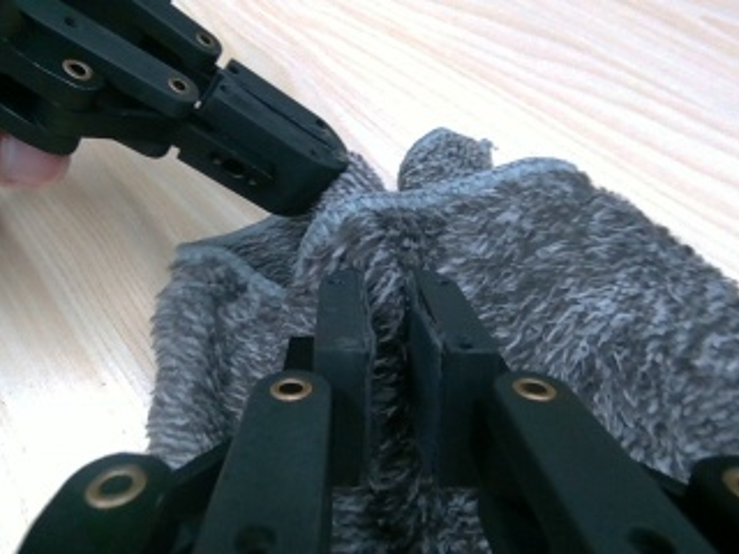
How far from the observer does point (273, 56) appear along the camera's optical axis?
9.11 inches

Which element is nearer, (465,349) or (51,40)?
(465,349)

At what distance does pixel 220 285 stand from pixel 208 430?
0.146 feet

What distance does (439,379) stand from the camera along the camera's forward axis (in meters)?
0.072

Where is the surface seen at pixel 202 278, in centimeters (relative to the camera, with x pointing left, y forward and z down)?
(4.9, 14.5, 0.0)

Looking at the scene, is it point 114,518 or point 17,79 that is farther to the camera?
point 17,79

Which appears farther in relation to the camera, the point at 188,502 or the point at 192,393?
the point at 192,393

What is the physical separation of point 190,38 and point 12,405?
12.3 cm

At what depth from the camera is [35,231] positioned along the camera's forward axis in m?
0.182

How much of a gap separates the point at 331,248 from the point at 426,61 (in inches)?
6.40

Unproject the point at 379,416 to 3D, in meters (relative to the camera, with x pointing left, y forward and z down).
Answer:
(-0.002, 0.094, 0.026)

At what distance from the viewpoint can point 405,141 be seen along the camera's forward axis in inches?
8.04

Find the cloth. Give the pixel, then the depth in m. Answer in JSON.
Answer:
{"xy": [571, 264], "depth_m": 0.100}

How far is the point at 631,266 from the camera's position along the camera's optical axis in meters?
0.100

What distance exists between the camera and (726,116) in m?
0.211

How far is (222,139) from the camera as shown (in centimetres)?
12.4

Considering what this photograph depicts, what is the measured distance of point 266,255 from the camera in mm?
151
